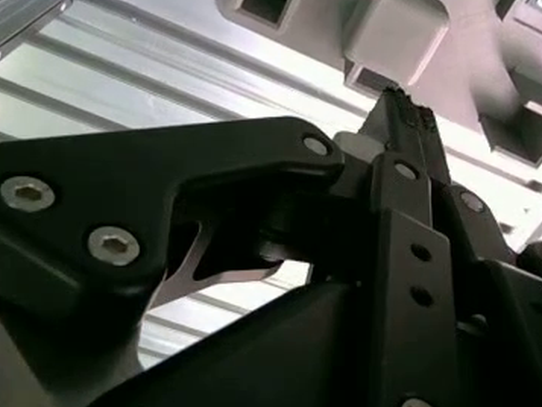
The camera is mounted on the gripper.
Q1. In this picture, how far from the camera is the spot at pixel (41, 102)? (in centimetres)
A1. 39.7

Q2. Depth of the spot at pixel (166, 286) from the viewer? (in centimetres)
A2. 10.1

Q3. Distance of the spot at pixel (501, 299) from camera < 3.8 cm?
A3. No.

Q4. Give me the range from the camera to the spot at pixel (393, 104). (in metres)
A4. 0.160

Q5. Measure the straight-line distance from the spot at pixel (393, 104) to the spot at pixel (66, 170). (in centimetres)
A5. 9.8

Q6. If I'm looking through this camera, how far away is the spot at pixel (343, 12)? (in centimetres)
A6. 32.9

